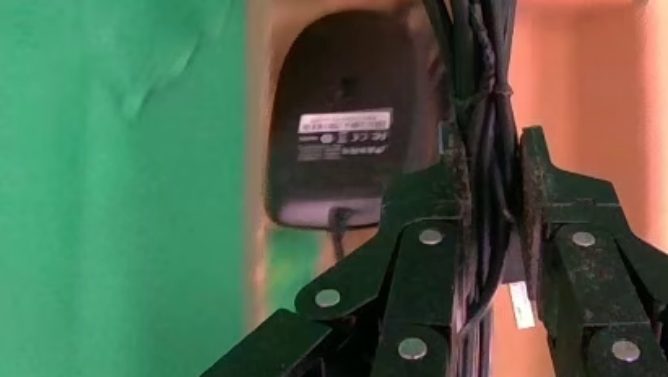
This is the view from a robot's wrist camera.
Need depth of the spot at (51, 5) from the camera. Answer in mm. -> Roughly 256 mm
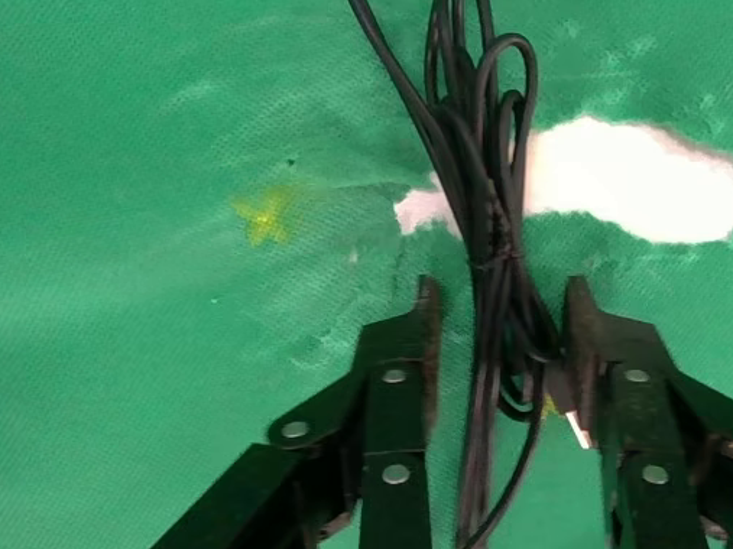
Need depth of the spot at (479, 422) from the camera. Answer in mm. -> Roughly 146 mm
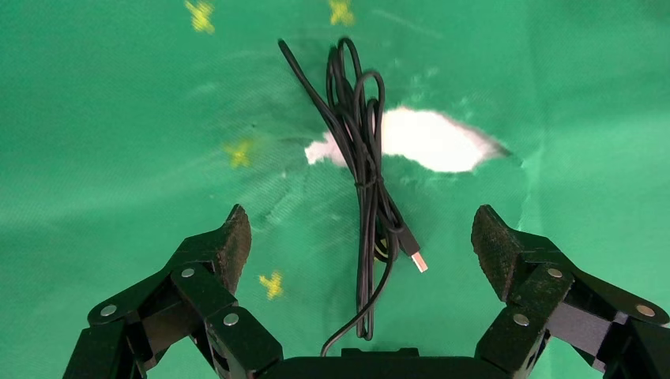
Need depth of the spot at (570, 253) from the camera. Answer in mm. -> Roughly 205 mm
